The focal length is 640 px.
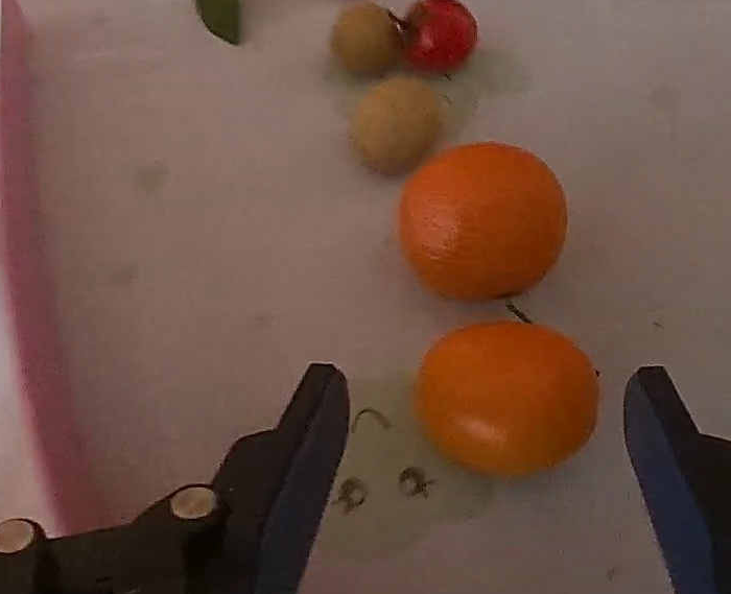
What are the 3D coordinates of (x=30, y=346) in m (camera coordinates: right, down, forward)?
(-0.084, 0.014, 0.144)

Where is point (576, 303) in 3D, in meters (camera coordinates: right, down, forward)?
(0.057, 0.002, 0.169)

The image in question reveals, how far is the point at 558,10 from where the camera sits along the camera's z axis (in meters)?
0.221

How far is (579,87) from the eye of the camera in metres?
0.203

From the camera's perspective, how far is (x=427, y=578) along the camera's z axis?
0.140m

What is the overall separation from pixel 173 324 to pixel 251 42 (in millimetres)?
109

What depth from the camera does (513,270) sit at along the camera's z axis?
0.483 ft

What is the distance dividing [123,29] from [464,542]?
0.702ft

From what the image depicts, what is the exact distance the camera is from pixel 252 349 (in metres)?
0.168

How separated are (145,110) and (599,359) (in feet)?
0.542

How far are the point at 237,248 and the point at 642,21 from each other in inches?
6.92

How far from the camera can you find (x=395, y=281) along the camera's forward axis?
17.5cm

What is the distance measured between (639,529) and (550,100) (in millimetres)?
139

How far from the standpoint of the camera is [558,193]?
15.0 centimetres

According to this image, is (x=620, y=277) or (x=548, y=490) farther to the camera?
(x=620, y=277)

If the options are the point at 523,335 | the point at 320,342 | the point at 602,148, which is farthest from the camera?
the point at 602,148

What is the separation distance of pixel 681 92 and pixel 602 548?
15.9cm

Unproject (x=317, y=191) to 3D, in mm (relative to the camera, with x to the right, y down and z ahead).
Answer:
(-14, -31, 188)

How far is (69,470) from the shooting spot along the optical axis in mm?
138

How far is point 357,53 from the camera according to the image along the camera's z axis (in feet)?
0.646

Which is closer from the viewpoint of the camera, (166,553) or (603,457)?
(166,553)

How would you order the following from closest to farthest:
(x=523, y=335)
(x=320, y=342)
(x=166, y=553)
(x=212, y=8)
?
(x=166, y=553), (x=523, y=335), (x=320, y=342), (x=212, y=8)

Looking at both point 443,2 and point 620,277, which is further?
point 443,2
